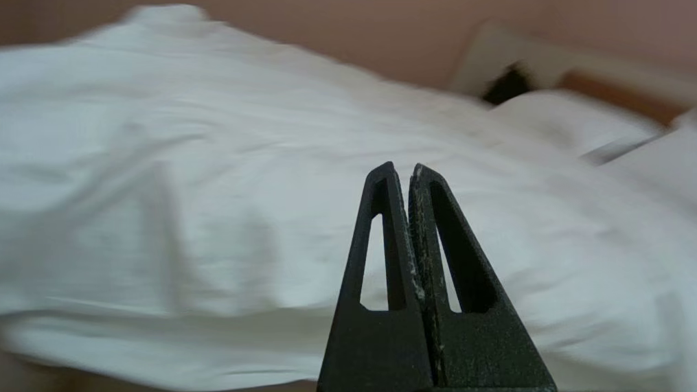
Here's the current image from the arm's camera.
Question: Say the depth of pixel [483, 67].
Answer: 2.923 m

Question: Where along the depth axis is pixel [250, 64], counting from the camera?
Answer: 1.089 m

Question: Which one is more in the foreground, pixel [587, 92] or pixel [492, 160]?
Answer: pixel [492, 160]

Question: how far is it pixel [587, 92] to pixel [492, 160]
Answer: 1.614 m

